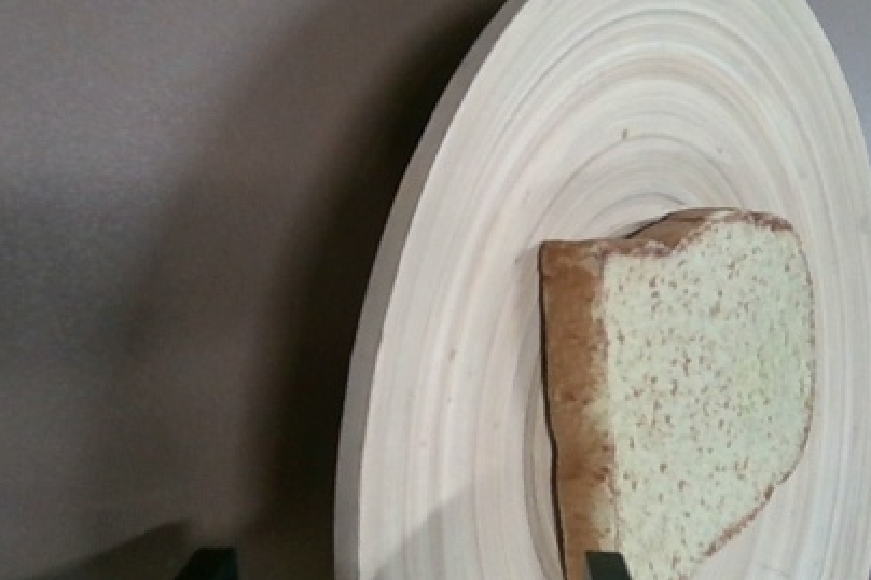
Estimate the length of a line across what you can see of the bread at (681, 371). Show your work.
True size ≈ 11.2 cm
Opposite edges: (668, 217), (698, 565)
Size in pixels = √((698 − 668)² + (565 − 217)²) = 349 px
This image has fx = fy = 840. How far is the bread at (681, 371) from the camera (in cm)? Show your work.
Depth = focal length × true size ÷ size in pixels = 840 × 11.2 ÷ 349 = 27.0 cm
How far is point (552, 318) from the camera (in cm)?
22.5
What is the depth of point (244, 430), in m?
0.180
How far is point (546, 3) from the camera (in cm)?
18.5
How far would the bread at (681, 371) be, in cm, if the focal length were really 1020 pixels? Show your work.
Depth = focal length × true size ÷ size in pixels = 1020 × 11.2 ÷ 349 = 32.7 cm
